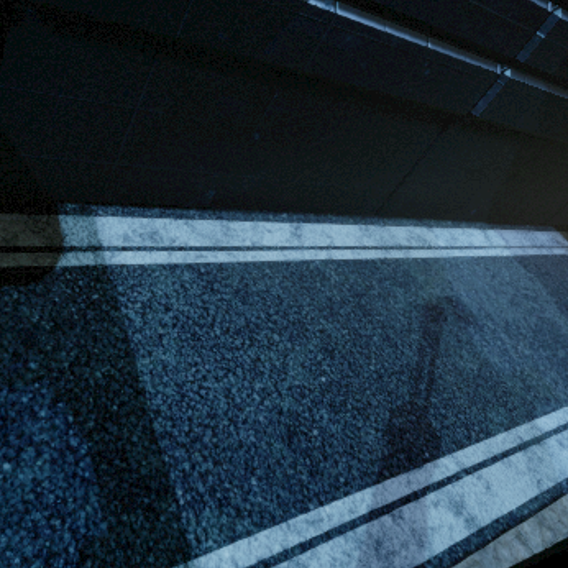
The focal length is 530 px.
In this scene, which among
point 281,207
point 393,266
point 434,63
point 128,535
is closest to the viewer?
point 128,535

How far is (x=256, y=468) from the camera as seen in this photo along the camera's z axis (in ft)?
16.2

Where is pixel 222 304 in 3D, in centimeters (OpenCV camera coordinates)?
(-69, 19, 595)

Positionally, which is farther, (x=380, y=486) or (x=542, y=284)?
(x=542, y=284)

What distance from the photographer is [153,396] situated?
485 centimetres

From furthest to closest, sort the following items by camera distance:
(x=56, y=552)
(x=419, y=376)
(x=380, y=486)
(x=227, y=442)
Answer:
(x=419, y=376)
(x=380, y=486)
(x=227, y=442)
(x=56, y=552)

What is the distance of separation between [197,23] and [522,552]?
605 cm

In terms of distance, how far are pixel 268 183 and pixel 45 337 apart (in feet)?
11.3

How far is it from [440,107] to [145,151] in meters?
3.96

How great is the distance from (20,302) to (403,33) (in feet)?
15.7

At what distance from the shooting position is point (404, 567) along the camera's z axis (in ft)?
16.8

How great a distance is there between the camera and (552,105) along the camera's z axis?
802 cm

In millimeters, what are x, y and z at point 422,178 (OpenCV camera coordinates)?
(2272, -1776, 8519)

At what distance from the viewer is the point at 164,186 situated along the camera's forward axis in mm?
6132

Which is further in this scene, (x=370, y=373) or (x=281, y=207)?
(x=281, y=207)

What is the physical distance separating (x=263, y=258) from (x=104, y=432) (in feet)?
10.0

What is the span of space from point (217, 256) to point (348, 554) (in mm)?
3291

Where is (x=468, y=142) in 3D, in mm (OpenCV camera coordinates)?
(2950, -2303, 8233)

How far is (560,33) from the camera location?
6643 millimetres

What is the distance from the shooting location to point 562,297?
10.5m

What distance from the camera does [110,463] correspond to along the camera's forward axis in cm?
432

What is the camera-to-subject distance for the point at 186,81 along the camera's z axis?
5.03m

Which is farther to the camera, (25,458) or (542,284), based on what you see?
(542,284)
